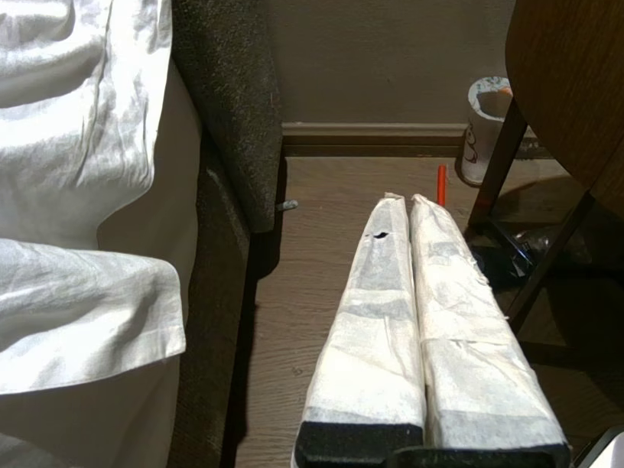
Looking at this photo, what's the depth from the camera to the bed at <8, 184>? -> 0.233 meters
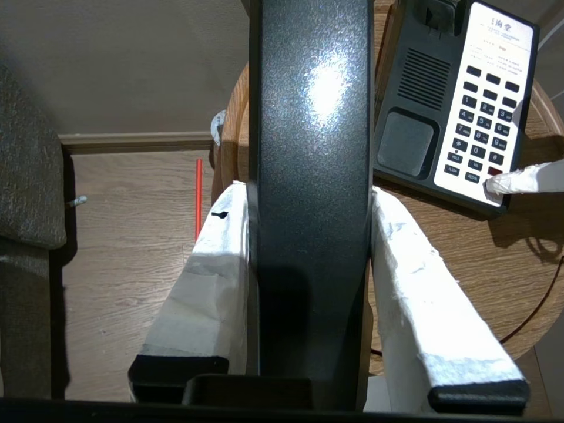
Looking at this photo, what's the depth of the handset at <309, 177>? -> 0.091 meters
